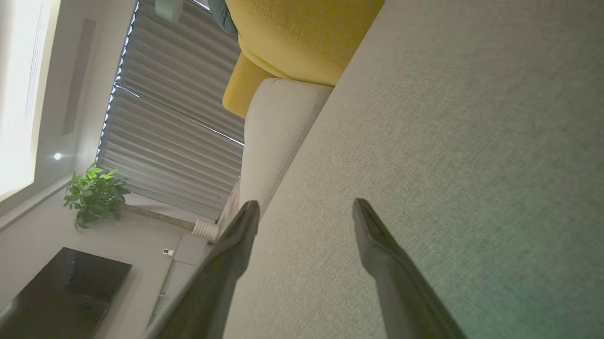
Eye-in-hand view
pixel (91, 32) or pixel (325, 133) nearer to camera pixel (325, 133)
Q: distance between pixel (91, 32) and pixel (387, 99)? 401.7 cm
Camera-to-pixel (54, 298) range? 197.9 cm
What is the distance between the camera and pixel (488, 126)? 13.1 cm
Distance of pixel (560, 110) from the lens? 10.2 cm
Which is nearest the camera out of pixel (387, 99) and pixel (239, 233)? pixel (239, 233)
